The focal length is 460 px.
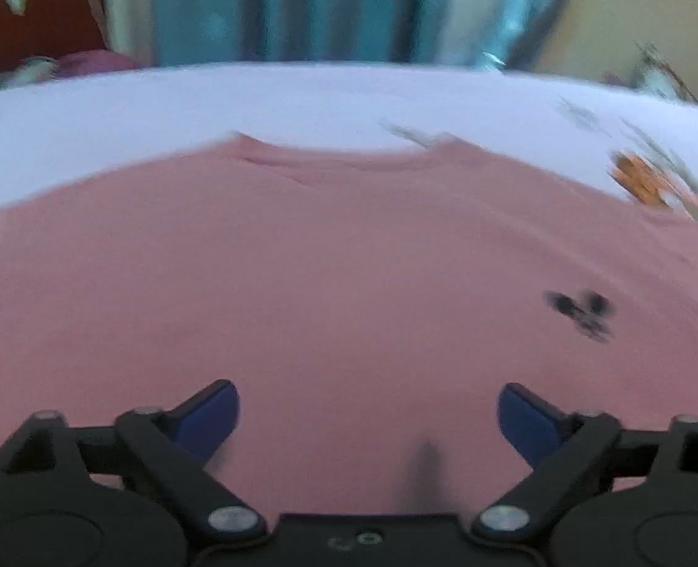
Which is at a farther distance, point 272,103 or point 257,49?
point 257,49

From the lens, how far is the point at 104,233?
0.279 meters

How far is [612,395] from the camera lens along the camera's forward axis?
22.0cm

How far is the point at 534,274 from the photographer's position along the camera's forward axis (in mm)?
284

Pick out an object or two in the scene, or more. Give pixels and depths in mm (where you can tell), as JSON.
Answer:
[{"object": "cream headboard", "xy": [679, 26], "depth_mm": 1115}, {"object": "pink long-sleeved shirt", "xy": [319, 280], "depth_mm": 265}, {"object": "red heart-shaped headboard", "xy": [4, 13]}, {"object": "floral bedsheet", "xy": [257, 106], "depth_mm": 425}]

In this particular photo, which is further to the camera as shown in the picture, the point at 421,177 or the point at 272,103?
the point at 272,103

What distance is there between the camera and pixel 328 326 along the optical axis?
241 mm

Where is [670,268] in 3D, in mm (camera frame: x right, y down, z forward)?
(254, -11, 302)

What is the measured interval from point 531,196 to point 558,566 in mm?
339

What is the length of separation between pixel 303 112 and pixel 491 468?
0.355 metres

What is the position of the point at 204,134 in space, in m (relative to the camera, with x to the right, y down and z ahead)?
(-0.130, -0.132, 0.384)

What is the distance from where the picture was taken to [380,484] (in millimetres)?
182

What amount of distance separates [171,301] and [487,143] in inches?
12.37

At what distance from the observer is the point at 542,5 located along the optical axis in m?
1.072

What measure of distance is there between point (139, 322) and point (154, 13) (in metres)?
1.246

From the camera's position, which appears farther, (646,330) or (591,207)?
(591,207)

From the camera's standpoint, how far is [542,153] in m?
0.407

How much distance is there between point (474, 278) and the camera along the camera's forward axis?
0.276 meters
